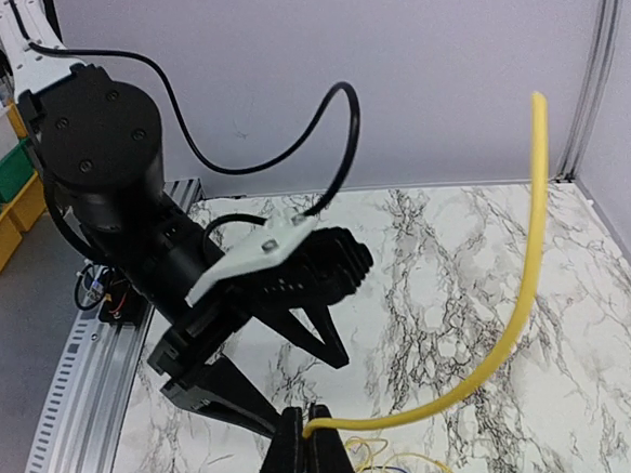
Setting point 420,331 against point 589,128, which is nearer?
point 420,331

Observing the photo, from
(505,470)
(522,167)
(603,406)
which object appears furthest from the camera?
(522,167)

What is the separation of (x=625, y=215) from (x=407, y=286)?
1.355 ft

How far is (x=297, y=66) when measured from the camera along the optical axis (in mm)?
529

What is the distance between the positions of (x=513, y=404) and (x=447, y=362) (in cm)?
9.0

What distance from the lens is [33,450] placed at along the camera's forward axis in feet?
1.016

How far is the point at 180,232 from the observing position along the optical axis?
0.692ft

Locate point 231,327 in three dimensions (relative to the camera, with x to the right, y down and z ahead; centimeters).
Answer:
(-4.9, 5.3, 21.0)

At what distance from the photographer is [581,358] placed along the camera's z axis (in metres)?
0.352

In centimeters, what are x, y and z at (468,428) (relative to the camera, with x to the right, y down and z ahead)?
(15.5, 19.3, 32.2)

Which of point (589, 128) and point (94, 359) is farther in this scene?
point (589, 128)

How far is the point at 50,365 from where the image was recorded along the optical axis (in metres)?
0.399

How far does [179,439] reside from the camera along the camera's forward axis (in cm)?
33.4

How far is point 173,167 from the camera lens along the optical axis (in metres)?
0.664

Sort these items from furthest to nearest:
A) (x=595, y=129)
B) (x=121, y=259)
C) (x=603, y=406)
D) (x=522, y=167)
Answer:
(x=522, y=167) > (x=595, y=129) > (x=603, y=406) > (x=121, y=259)

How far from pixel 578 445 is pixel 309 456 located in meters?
0.386

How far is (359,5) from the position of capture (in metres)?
0.461

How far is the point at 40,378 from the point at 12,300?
0.647ft

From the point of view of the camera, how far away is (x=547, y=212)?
0.534 meters

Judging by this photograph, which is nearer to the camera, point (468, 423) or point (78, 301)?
point (468, 423)

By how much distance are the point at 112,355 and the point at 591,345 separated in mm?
602

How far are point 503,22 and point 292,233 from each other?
1.762ft

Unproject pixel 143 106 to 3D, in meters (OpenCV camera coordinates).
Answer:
(-0.078, -0.059, 0.150)
